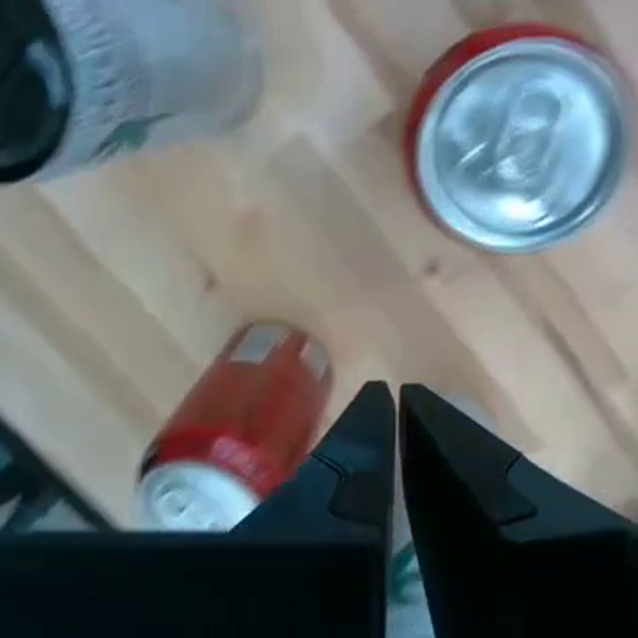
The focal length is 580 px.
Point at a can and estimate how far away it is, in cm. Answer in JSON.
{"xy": [518, 126], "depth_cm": 15.2}
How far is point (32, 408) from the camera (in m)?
0.372
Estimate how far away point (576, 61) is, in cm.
14.6
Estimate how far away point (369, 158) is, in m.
0.282
